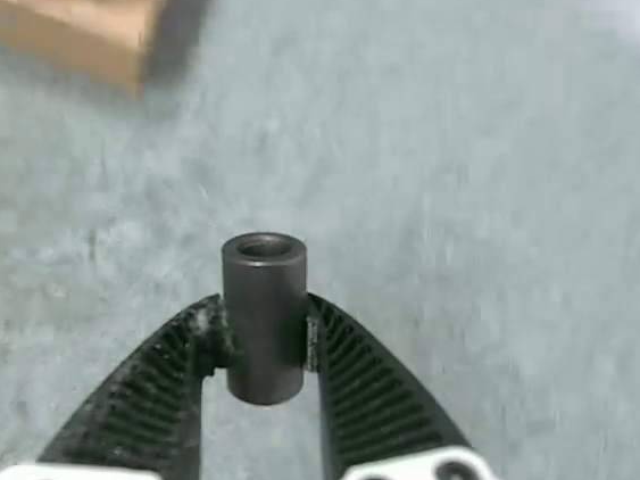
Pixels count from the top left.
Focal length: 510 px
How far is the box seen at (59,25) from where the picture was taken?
22.2 cm
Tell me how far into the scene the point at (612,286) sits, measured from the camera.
33.8 cm
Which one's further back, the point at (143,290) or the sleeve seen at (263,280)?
the point at (143,290)
